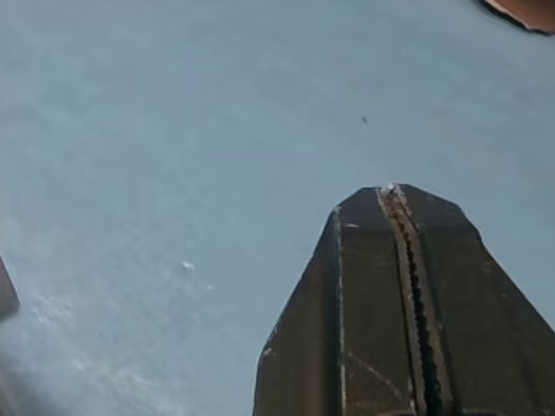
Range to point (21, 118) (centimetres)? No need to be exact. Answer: 29 centimetres from the camera.
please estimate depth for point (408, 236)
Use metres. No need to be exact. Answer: 0.08 metres.
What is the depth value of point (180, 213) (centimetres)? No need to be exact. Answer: It's about 26 centimetres away.
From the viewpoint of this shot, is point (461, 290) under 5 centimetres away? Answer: No
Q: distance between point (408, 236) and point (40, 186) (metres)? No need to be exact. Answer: I'd say 0.21 metres.
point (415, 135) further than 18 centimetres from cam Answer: Yes
